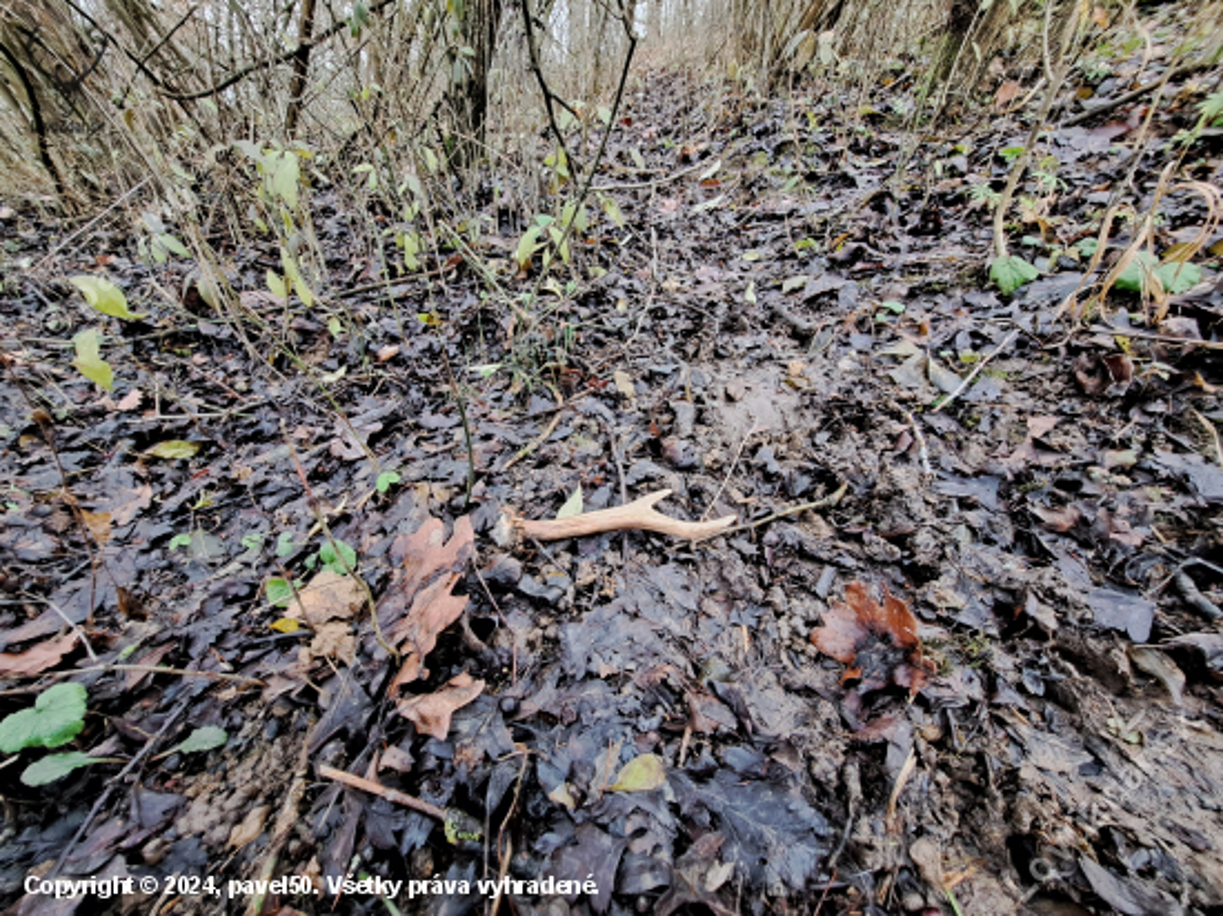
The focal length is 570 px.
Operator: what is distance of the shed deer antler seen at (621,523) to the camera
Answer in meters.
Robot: 0.481 meters
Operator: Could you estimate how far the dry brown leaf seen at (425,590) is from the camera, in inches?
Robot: 16.6 inches
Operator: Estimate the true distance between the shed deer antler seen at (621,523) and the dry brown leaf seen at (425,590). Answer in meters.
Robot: 0.162 meters
